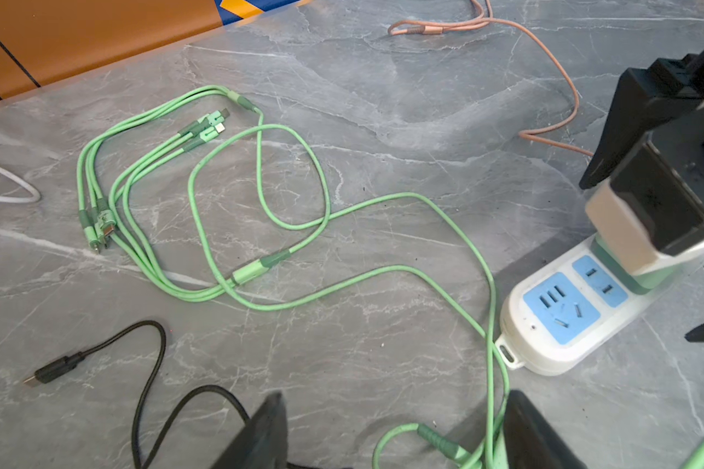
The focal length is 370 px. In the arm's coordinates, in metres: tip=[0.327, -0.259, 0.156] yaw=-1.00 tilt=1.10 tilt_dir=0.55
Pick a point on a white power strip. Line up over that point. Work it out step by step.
White power strip: pixel (569, 307)
Going straight down, the gripper lands at: (391, 454)
Gap right in the picture ≈ 0.108 m
Gap up in the picture ≈ 0.068 m
Picture right, in the arm's axes = (cos(yaw), sin(yaw)) = (cos(-1.00), sin(-1.00)) = (0.540, -0.841)
Picture up, in the arm's axes = (-sin(yaw), cos(yaw)) = (0.841, 0.540)
Move = gap right × picture right + gap up × picture up = 0.108 × (0.540, -0.841) + 0.068 × (0.841, 0.540) = (0.116, -0.054) m
New position = tip + move = (0.327, -0.259) + (0.116, -0.054) = (0.443, -0.313) m
Distance to move = √(0.116² + (-0.054)²) = 0.128 m
Already lined up (within 0.02 m)? 0.128 ≥ 0.02, so no
